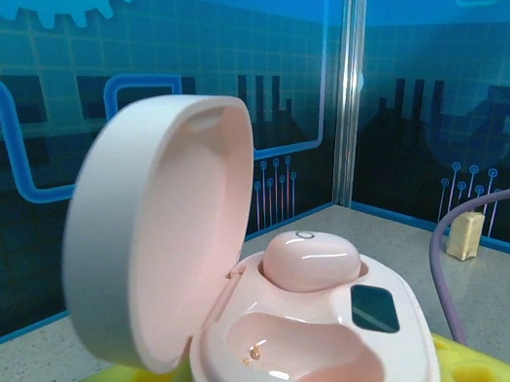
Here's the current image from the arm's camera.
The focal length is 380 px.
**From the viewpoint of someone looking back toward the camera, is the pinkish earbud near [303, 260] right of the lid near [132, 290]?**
no

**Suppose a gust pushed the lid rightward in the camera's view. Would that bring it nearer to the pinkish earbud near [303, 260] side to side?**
yes

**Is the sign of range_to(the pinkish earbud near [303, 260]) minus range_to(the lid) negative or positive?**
positive

